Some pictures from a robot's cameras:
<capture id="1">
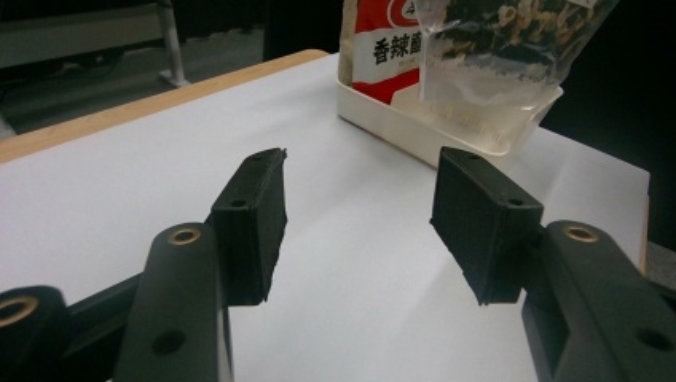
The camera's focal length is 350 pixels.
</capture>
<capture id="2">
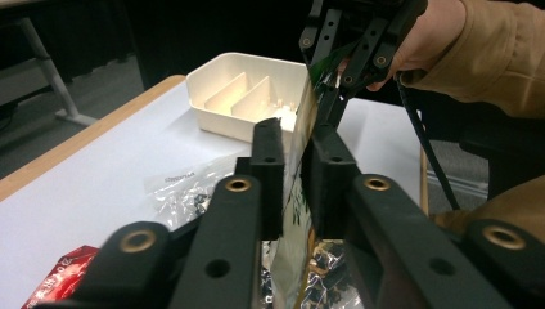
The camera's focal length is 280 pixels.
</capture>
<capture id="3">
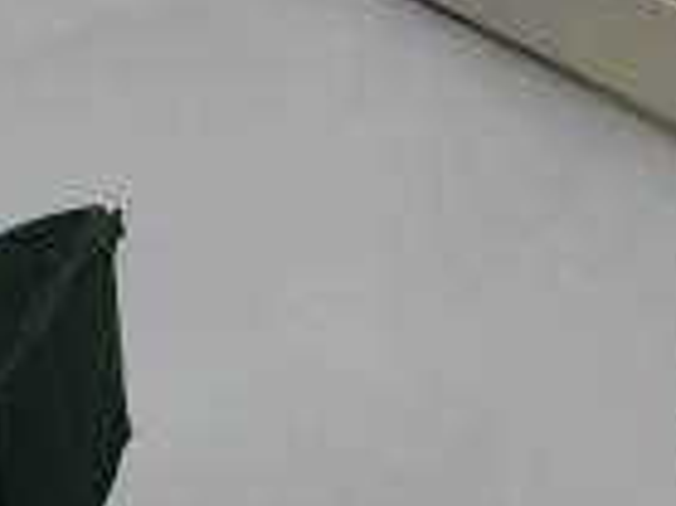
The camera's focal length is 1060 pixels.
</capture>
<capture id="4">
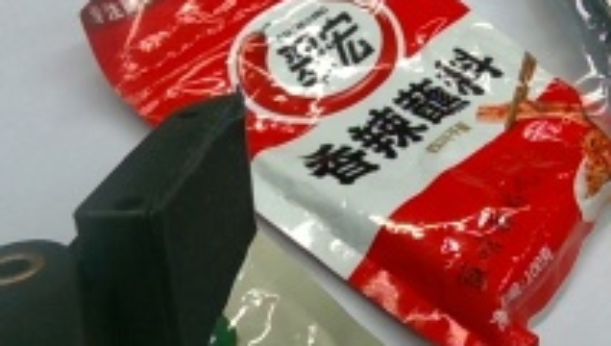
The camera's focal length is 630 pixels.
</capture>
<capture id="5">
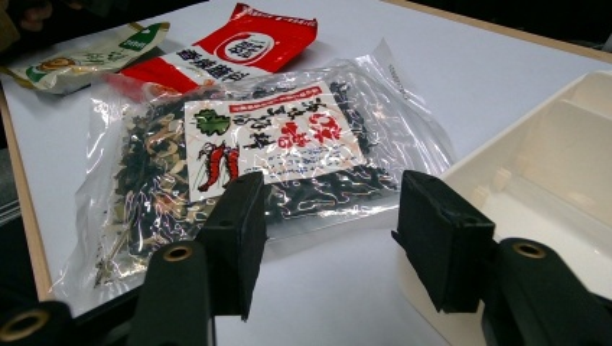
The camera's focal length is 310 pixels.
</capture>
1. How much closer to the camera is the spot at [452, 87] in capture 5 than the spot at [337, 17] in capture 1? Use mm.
930
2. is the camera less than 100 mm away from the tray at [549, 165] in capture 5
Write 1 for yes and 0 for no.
0
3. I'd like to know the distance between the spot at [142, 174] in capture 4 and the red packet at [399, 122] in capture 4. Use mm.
182
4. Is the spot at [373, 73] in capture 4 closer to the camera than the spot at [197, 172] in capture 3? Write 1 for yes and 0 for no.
1
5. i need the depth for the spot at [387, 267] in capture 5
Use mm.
182
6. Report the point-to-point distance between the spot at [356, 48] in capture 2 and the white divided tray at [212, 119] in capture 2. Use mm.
308
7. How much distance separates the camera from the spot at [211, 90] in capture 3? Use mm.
400
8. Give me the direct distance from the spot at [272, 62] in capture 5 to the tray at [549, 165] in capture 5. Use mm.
267
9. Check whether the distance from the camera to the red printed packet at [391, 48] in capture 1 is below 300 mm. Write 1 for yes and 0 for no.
0
